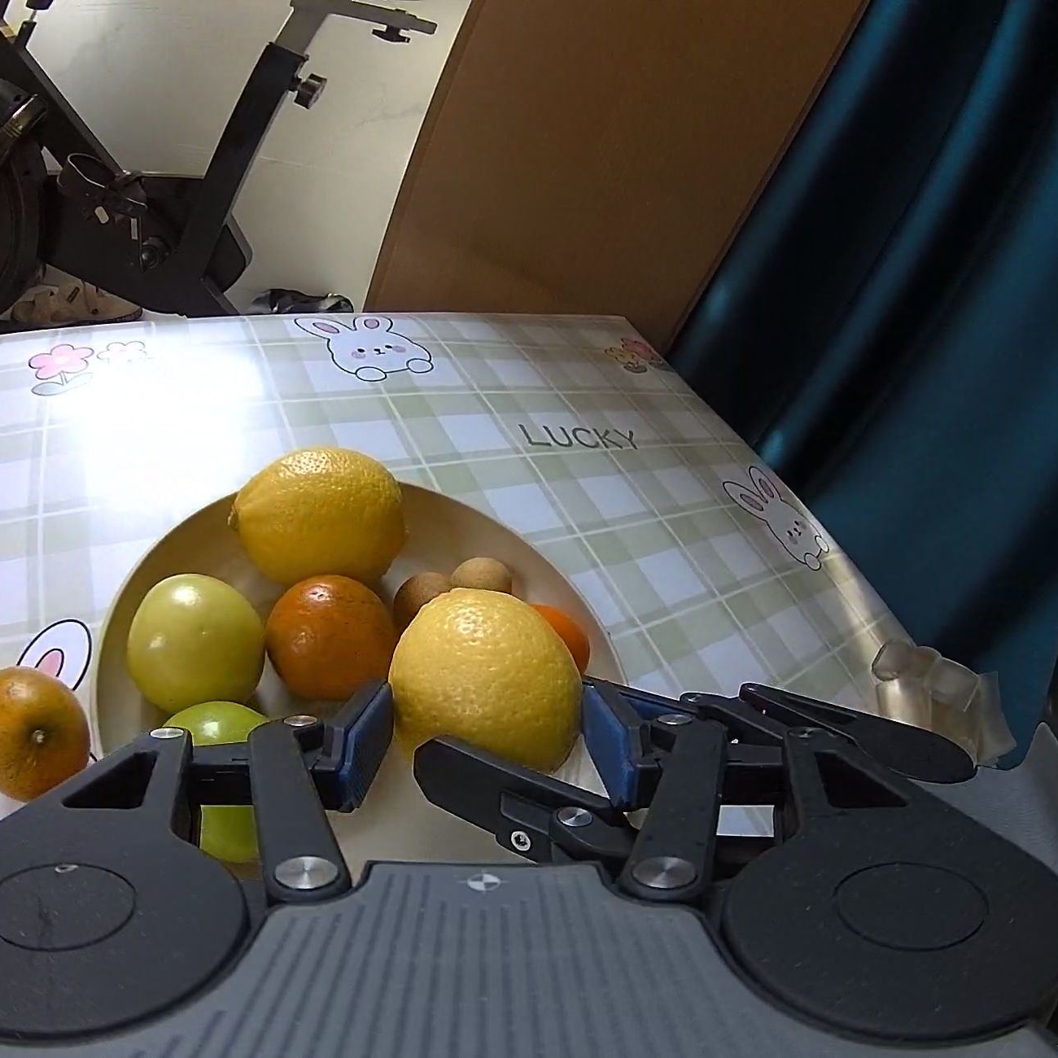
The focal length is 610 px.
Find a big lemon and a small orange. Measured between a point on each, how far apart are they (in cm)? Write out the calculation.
Big lemon: at (314, 512), depth ≈ 20.1 cm
Small orange: at (332, 637), depth ≈ 18.6 cm
Gap across the image ≈ 4.1 cm
Depth gap = 20.1 − 18.6 = 1.5 cm
Total distance = √(gap across the image² + depth gap²) = √(4.1² + 1.5²) = 4.4 cm
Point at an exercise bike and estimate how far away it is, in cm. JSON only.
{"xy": [155, 240], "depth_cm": 74.1}
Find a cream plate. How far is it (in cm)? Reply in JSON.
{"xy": [395, 824], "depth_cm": 18.7}
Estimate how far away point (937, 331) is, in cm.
36.1
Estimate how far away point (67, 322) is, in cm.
91.9
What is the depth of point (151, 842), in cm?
6.0
